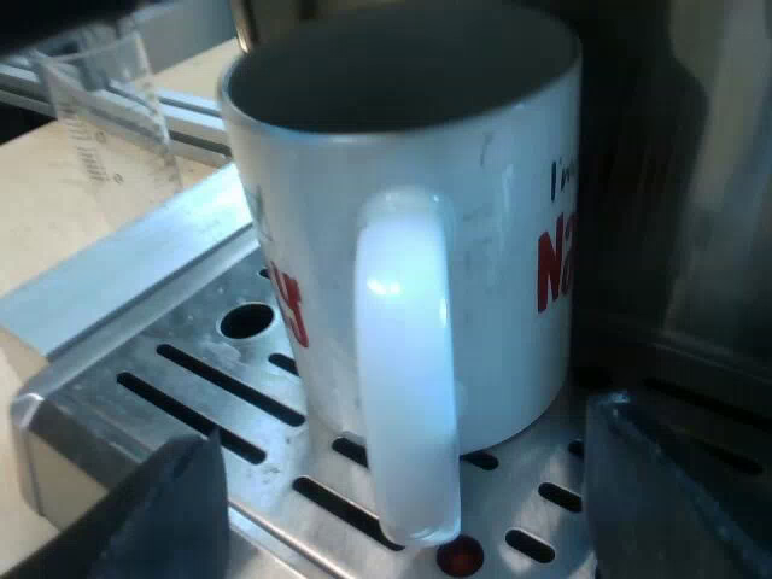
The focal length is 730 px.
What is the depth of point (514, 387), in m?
0.19
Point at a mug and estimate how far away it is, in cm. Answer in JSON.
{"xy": [403, 135], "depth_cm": 13.8}
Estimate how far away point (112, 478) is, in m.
0.21
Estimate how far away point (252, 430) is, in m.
0.21
